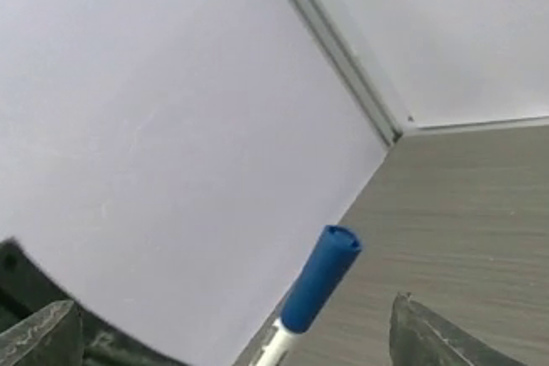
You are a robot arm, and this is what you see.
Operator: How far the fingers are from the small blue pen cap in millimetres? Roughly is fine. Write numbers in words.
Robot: Fifty-six millimetres.
